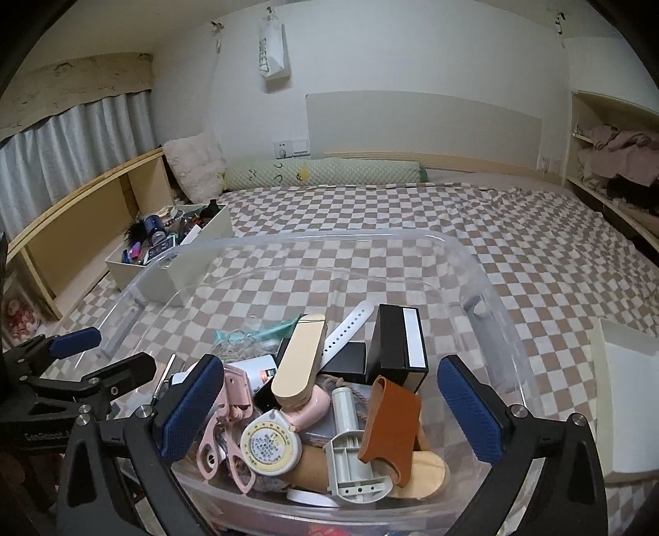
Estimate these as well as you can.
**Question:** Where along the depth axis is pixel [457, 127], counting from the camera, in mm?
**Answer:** 871 mm, roughly.

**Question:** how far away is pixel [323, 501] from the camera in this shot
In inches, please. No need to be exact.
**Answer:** Depth: 6 in.

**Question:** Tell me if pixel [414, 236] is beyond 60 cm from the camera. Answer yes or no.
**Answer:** no

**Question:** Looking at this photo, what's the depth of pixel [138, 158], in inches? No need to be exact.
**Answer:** The camera is 26 in from pixel [138, 158].

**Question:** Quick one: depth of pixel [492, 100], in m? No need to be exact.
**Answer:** Its depth is about 0.74 m.

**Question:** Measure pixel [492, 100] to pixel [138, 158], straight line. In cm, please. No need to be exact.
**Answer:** Best guess: 148 cm.

